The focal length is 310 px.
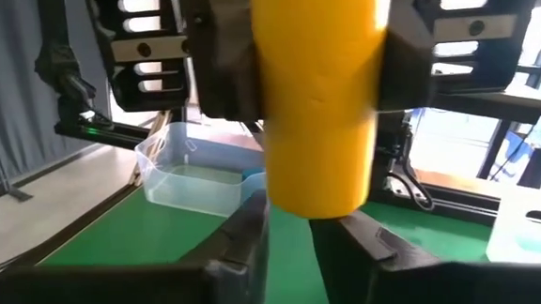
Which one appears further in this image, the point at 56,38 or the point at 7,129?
the point at 7,129

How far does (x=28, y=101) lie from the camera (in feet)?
6.04

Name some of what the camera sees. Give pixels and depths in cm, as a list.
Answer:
- yellow cylinder (319, 101): 6.7 cm

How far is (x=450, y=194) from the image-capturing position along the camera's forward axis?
0.52 metres

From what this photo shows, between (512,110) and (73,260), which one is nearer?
(73,260)

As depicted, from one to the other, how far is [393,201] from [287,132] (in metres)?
0.47

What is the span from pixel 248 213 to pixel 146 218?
0.37m

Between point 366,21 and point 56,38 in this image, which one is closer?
point 366,21

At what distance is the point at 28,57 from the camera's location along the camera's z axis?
1.78 metres

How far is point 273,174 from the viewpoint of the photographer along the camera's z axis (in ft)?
0.27

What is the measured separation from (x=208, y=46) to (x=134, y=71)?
0.166ft

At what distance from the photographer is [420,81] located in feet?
0.19

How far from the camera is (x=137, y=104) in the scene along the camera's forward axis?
0.483 ft

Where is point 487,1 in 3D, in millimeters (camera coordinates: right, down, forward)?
(88, -61, 124)

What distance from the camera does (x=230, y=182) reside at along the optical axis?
0.51m

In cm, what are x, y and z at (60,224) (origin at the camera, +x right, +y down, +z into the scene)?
(-108.9, 37.7, 155.9)

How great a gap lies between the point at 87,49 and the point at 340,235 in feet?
8.66

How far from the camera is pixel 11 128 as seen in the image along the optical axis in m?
1.78
